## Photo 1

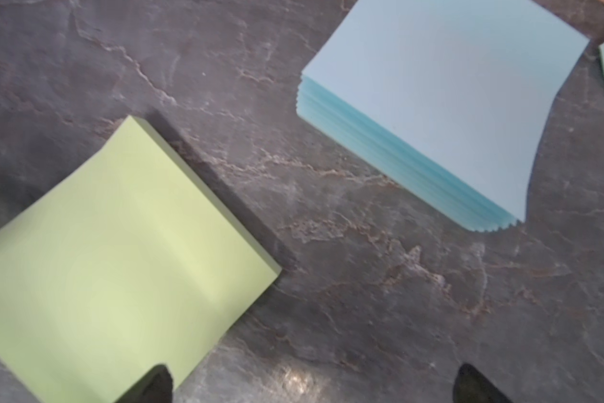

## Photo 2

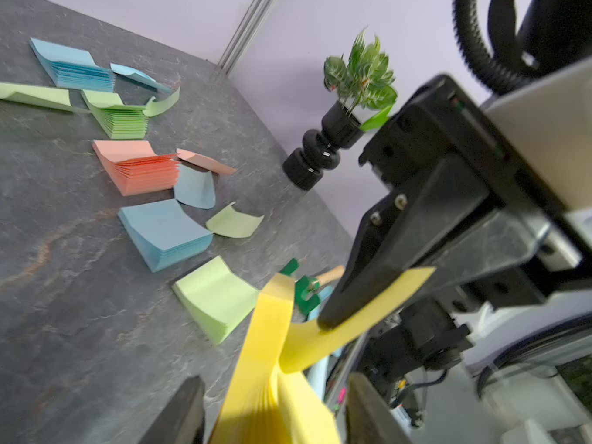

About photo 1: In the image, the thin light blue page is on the right.
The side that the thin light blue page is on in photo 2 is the left.
